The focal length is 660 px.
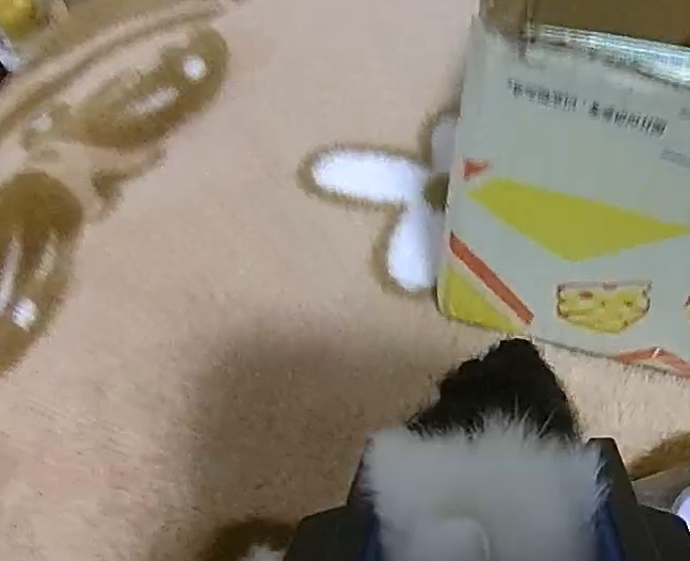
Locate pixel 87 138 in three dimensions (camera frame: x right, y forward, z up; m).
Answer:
(-0.120, 0.282, 0.064)

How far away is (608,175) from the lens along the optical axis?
14.3cm

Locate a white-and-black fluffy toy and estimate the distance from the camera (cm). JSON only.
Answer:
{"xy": [478, 555], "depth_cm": 8.8}

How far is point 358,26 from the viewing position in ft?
1.046

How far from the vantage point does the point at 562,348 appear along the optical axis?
0.678 feet

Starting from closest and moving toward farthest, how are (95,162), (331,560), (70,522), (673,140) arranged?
1. (331,560)
2. (673,140)
3. (70,522)
4. (95,162)

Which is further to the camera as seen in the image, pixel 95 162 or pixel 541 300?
pixel 95 162

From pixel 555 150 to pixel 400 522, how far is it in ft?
0.301

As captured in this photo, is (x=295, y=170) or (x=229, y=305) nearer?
(x=229, y=305)

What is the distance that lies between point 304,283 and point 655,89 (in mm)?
139

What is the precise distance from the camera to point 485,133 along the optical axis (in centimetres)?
14.8

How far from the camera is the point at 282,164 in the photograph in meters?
0.264

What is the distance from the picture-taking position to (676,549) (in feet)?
0.261

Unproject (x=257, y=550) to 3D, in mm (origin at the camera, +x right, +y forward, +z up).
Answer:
(-28, 178, -77)

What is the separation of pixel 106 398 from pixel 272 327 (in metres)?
0.063

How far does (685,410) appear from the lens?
192mm

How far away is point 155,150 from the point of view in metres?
0.279

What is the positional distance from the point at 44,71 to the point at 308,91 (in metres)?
0.182
